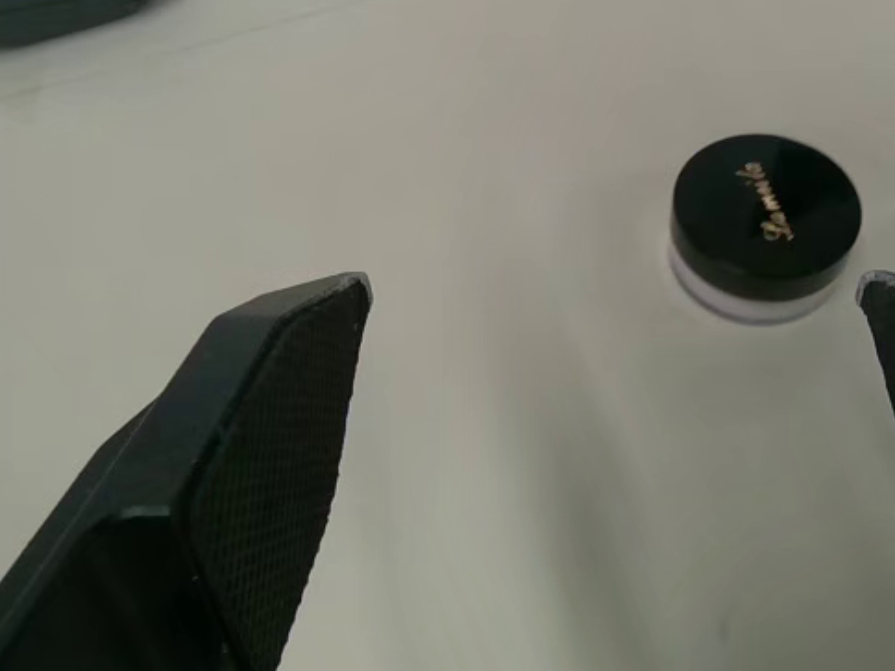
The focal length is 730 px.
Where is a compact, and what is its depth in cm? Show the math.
Location: (764, 224)
Opposite edges: (675, 189), (843, 267)
Apparent span = sqrt((843 - 675)**2 + (267 - 189)**2) = 185 px
Real span ~ 5.1 cm
Distance = focal length * real span / apparent span = 730 * 5.1 / 185 = 20.1 cm
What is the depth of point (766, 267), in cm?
19.6
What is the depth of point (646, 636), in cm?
16.8
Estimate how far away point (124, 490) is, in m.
0.055
